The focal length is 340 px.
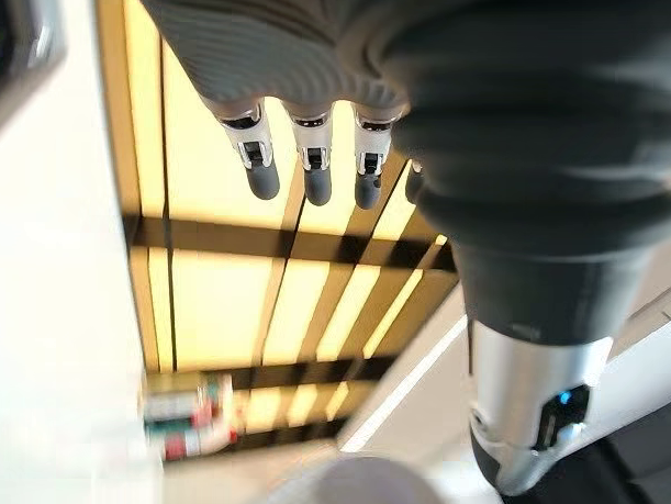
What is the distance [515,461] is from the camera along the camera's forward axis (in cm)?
8.8

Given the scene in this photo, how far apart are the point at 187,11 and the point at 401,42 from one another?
0.05 metres

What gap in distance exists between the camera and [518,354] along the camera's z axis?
0.241 feet

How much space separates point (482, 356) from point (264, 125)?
0.12m

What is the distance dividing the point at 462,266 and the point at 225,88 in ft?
0.26

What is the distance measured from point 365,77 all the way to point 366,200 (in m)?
0.14

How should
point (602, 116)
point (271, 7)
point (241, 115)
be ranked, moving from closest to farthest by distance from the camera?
1. point (602, 116)
2. point (271, 7)
3. point (241, 115)

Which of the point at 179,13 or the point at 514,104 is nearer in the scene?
the point at 514,104

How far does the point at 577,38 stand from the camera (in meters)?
0.04

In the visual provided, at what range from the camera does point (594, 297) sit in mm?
62

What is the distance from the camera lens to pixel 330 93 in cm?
9.7

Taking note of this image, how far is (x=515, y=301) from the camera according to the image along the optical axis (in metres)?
0.07

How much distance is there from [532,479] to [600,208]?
8.0cm

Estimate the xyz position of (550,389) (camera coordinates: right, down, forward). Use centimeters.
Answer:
(4.8, 3.0, 7.4)

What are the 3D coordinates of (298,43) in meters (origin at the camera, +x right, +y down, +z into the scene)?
(-0.008, -0.045, 0.079)

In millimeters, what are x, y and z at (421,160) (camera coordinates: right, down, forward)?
(17, -17, 68)

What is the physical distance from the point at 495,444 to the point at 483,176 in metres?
0.07

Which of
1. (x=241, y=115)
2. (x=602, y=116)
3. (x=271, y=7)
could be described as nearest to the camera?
(x=602, y=116)

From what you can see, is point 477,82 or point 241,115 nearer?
point 477,82

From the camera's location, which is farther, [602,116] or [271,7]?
[271,7]

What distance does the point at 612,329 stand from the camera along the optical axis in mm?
67

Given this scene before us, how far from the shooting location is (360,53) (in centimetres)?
6.5

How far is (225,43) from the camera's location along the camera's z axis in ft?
0.27
